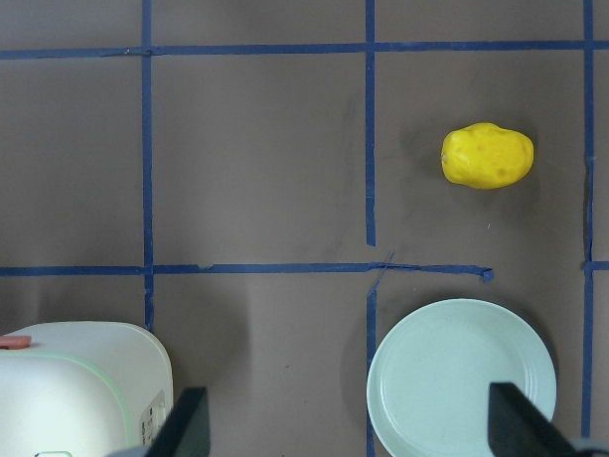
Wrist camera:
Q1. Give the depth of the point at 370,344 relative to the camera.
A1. around 507 mm

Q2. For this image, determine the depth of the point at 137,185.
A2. around 509 mm

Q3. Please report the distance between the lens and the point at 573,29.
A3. around 486 mm

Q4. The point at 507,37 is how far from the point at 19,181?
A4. around 557 mm

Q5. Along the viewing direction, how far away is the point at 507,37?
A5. around 489 mm

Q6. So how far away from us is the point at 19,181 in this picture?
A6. around 513 mm

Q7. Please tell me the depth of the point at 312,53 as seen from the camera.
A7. around 496 mm

